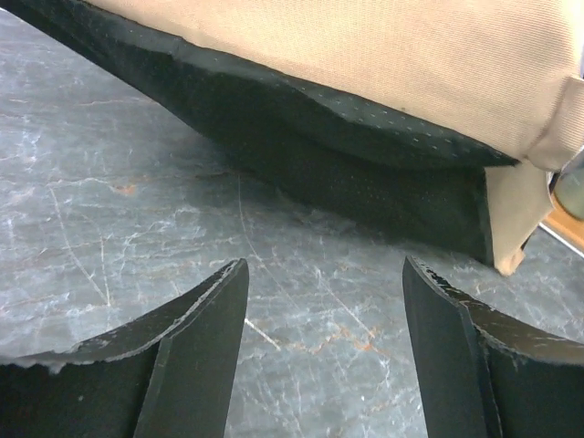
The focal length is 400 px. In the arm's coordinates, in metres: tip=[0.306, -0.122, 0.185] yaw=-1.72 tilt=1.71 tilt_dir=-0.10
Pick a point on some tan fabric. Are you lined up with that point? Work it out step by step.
Tan fabric: pixel (468, 63)
Spot straight below the gripper: (234, 431)
Gap right in the picture ≈ 0.042 m
Gap up in the picture ≈ 0.079 m
Picture right, in the arm's axes = (cos(yaw), sin(yaw)) = (cos(-1.72), sin(-1.72)) = (-0.149, -0.989)
Picture up, in the arm's axes = (-sin(yaw), cos(yaw)) = (0.989, -0.149)
Move = gap right * picture right + gap up * picture up = 0.042 * (-0.149, -0.989) + 0.079 * (0.989, -0.149) = (0.072, -0.053) m
Goal = tip + move = (0.306, -0.122) + (0.072, -0.053) = (0.378, -0.175) m
Length of the move = sqrt(0.072^2 + (-0.053)^2) = 0.089 m
Lined up (within 0.02 m)? 0.089 >= 0.02, so no
